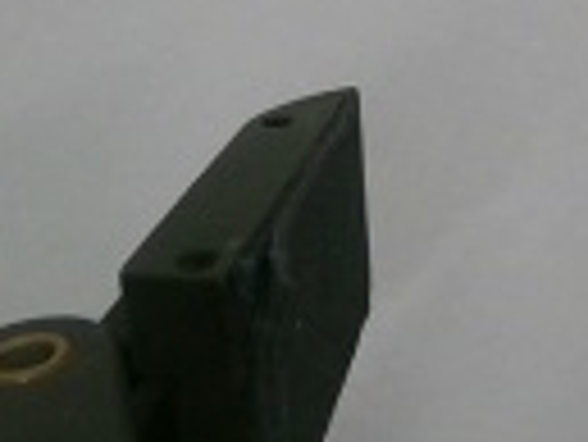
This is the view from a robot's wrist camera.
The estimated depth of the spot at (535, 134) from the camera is 18.6 centimetres.
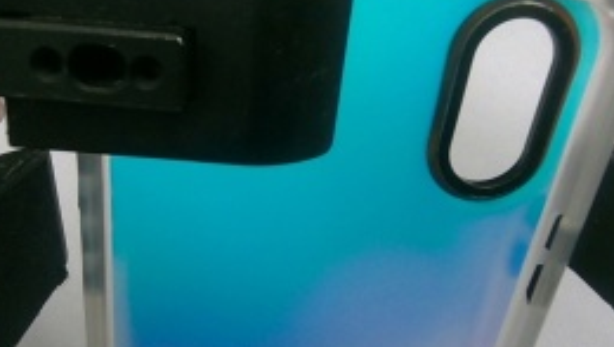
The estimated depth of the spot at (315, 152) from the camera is 6.1 centimetres.
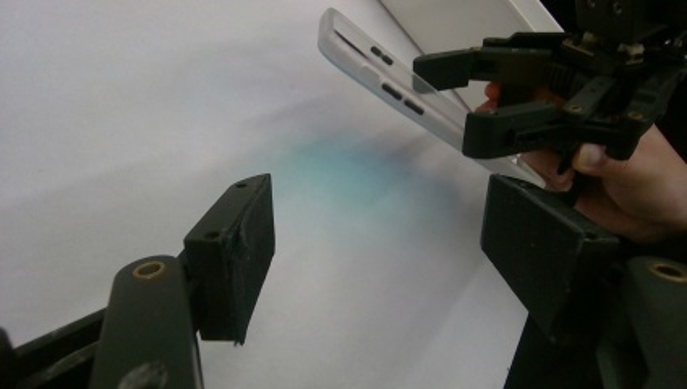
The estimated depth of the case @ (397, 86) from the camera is 15.7 centimetres.
